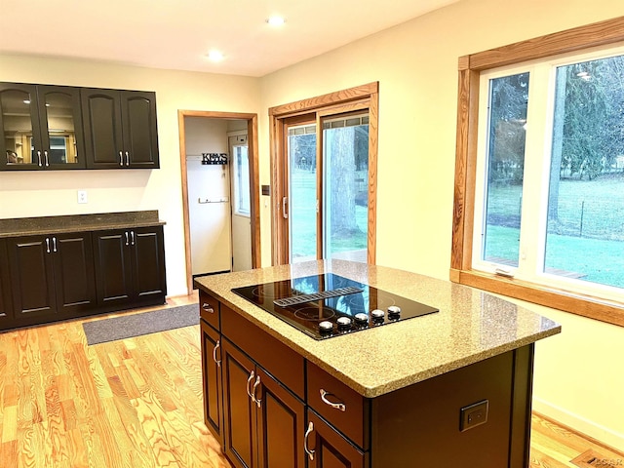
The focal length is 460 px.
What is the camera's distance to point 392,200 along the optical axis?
3.62m

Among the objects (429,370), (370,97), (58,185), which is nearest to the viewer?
(429,370)

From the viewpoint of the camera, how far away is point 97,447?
2453 millimetres

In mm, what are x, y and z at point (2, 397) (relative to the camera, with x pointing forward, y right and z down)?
(2979, -2000, 1055)

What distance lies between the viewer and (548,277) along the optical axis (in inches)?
105

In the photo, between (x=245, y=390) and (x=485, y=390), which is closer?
(x=485, y=390)

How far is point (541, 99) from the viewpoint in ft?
8.53

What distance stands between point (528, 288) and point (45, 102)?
4.23 metres

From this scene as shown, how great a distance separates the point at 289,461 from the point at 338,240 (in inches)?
118

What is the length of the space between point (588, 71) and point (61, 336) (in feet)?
14.2

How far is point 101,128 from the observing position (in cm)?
441

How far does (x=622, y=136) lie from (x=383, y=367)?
75.4 inches

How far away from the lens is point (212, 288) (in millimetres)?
2217

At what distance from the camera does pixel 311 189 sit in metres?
4.91

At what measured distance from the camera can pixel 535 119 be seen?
2639 mm

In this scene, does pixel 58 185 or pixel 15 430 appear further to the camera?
pixel 58 185

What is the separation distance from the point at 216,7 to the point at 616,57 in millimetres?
2337

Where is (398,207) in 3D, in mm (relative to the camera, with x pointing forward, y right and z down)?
(3572, 669, -208)

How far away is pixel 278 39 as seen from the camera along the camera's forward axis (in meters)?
3.81

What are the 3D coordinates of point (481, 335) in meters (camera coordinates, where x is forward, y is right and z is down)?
(1.54, 0.57, 0.34)

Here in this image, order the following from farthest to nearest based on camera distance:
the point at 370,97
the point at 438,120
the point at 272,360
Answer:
the point at 370,97 → the point at 438,120 → the point at 272,360

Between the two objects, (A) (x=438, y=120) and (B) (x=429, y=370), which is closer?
(B) (x=429, y=370)

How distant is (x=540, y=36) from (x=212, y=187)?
4.67 metres
